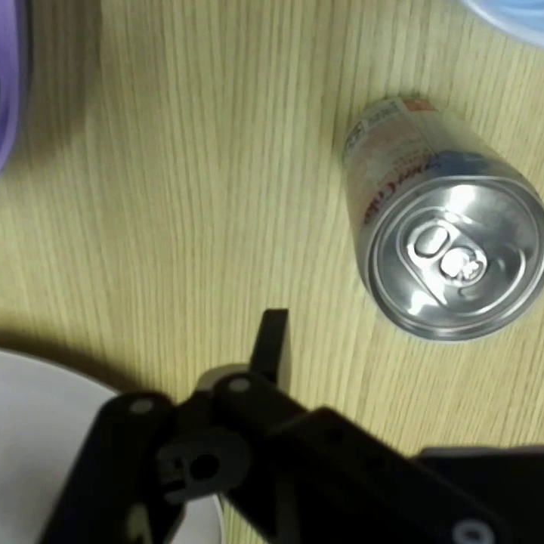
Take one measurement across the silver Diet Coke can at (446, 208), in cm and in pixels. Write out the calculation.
Real size ≈ 5.3 cm
Edge pixels: (370, 295), (495, 154)
Size in the image = √((495 - 370)² + (295 - 154)²) = 188 px
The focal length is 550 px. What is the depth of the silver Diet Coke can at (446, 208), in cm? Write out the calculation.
Depth = focal length × real size / size in the image = 550 × 5.3 / 188 = 15.5 cm
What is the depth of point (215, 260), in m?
0.268
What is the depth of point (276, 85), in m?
0.232
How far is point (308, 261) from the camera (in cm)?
27.0
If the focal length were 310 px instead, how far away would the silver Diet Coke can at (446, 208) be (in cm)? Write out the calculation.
Depth = focal length × real size / size in the image = 310 × 5.3 / 188 = 8.7 cm
